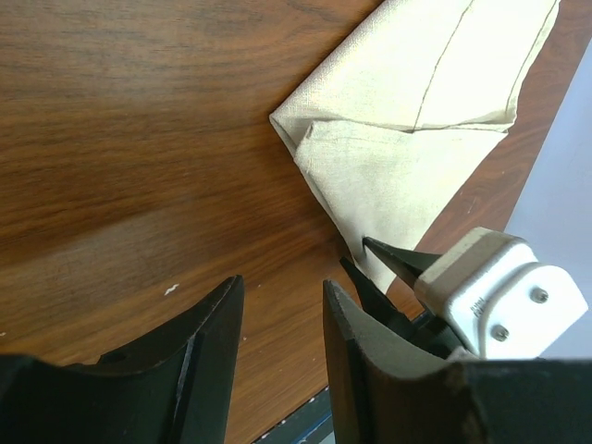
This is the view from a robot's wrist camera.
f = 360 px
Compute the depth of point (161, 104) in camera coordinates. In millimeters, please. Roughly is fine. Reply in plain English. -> 152 millimeters, roughly.
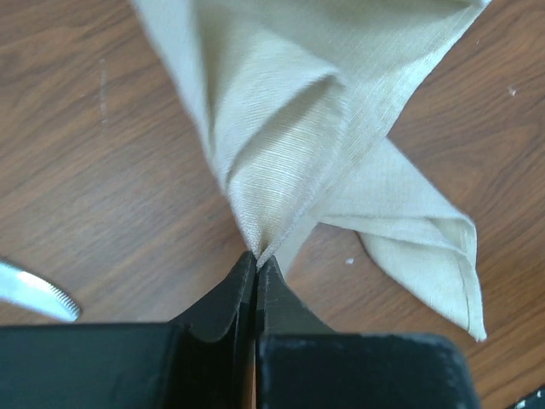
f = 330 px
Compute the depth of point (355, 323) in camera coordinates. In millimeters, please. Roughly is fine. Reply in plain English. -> 233 millimeters, roughly.
